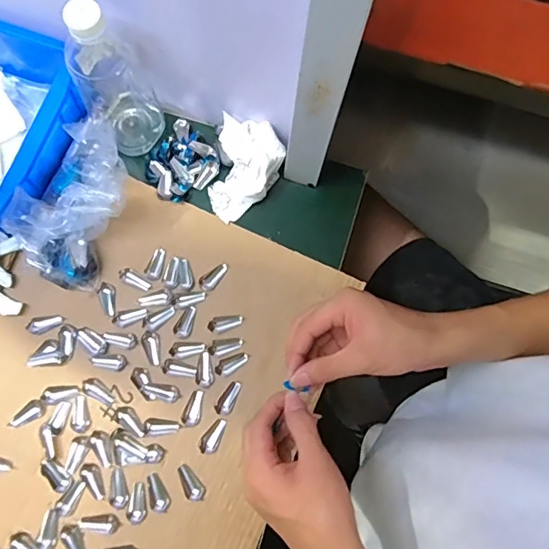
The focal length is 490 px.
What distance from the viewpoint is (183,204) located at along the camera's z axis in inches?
21.88

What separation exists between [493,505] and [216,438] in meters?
0.259

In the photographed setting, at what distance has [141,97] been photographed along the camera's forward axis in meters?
0.567

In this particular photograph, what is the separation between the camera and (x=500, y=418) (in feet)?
1.291

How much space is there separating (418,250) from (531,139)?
0.454 m

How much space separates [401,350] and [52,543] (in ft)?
1.220

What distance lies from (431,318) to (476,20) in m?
0.236

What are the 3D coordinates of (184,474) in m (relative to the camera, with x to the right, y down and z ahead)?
(-0.090, 0.197, 0.484)

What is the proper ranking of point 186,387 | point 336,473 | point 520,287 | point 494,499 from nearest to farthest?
point 494,499, point 336,473, point 186,387, point 520,287

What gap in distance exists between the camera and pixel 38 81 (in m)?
0.581

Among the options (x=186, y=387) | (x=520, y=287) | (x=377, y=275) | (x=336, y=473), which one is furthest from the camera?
(x=520, y=287)

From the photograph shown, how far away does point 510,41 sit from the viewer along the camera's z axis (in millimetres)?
401

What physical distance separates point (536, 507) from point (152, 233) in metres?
0.424

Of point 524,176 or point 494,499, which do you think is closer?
point 494,499

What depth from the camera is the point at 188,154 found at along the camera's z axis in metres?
0.567

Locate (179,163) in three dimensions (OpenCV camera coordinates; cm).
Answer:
(-11.1, -12.7, 56.6)

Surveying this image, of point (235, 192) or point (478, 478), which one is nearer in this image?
point (478, 478)

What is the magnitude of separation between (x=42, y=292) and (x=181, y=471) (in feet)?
0.788

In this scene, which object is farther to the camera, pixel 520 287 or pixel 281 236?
pixel 520 287

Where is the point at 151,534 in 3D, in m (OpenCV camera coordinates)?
(-0.119, 0.250, 0.471)

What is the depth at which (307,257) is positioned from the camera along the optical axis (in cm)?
54.9

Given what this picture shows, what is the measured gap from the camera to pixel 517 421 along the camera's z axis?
37.1cm

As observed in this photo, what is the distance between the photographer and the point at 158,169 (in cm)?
56.4
